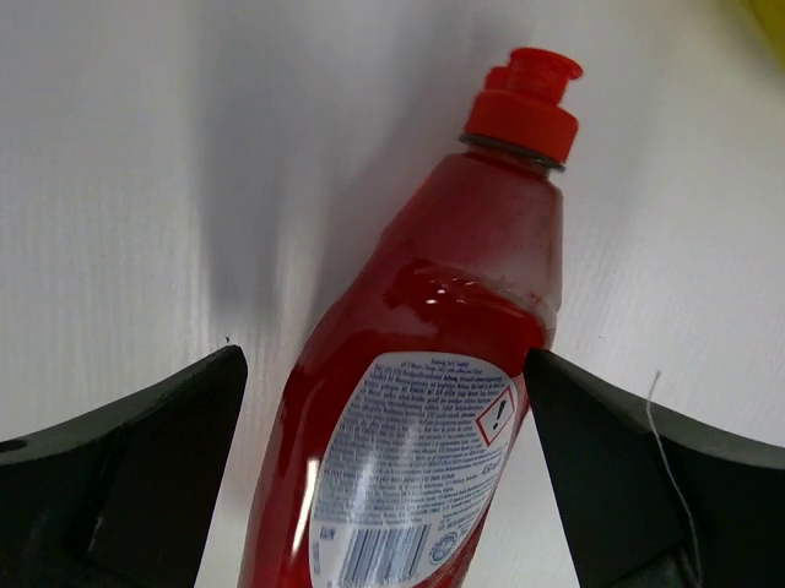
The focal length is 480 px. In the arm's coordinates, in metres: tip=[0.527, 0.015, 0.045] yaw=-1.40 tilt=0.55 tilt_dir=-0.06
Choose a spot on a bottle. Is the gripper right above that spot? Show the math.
Bottle: pixel (405, 404)
Spot straight below the gripper: (388, 360)
Gap right in the picture: about 0.002 m
Gap up in the picture: about -0.004 m
Picture right, in the arm's axes = (cos(yaw), sin(yaw)) = (cos(-1.40), sin(-1.40)) = (0.170, -0.985)
Picture up, in the arm's axes = (-sin(yaw), cos(yaw)) = (0.985, 0.170)
Move = gap right * picture right + gap up * picture up = 0.002 * (0.170, -0.985) + (-0.004) * (0.985, 0.170) = (-0.004, -0.003) m
New position = tip + move = (0.527, 0.015) + (-0.004, -0.003) = (0.523, 0.012) m
Distance to move = sqrt((-0.004)^2 + (-0.003)^2) = 0.005 m
Lined up (within 0.02 m)? 0.005 < 0.02, so yes
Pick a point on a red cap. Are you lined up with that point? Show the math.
Red cap: pixel (516, 110)
Spot straight below the gripper: (388, 360)
Gap right in the picture: about 0.032 m
Gap up in the picture: about 0.074 m
Picture right, in the arm's axes = (cos(yaw), sin(yaw)) = (cos(-1.40), sin(-1.40)) = (0.170, -0.985)
Picture up, in the arm's axes = (-sin(yaw), cos(yaw)) = (0.985, 0.170)
Move = gap right * picture right + gap up * picture up = 0.032 * (0.170, -0.985) + 0.074 * (0.985, 0.170) = (0.078, -0.019) m
New position = tip + move = (0.527, 0.015) + (0.078, -0.019) = (0.605, -0.004) m
Distance to move = sqrt(0.078^2 + (-0.019)^2) = 0.080 m
Lined up (within 0.02 m)? 0.080 >= 0.02, so no
